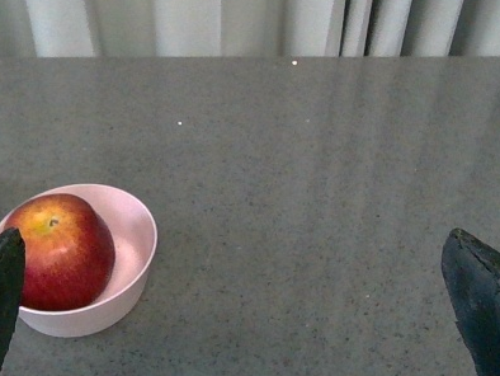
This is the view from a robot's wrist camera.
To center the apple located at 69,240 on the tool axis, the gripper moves 9 cm to the left and 16 cm down.
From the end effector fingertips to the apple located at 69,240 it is 25 cm.
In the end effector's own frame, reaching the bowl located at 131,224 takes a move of 6 cm to the left, 20 cm down and 23 cm forward.
